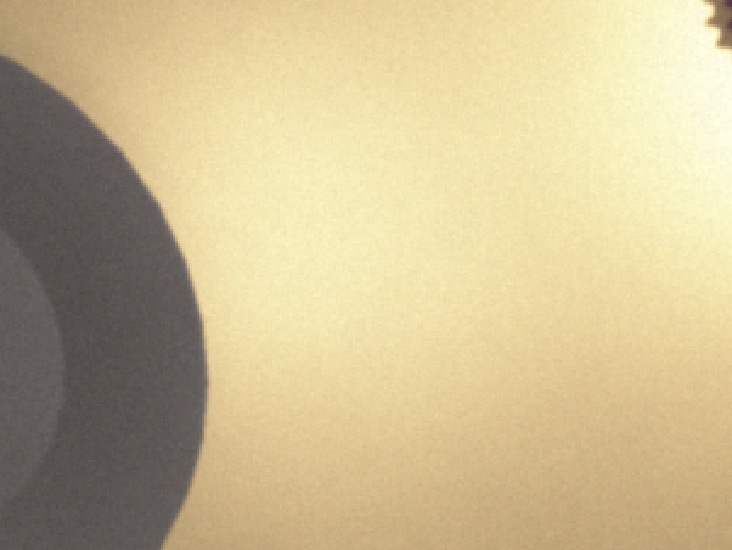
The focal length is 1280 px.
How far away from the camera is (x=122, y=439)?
1.491 feet

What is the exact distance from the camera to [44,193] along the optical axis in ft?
1.428

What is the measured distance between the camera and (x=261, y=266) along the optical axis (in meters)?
0.456

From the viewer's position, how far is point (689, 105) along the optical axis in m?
0.453

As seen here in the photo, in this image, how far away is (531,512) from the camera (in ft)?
1.581
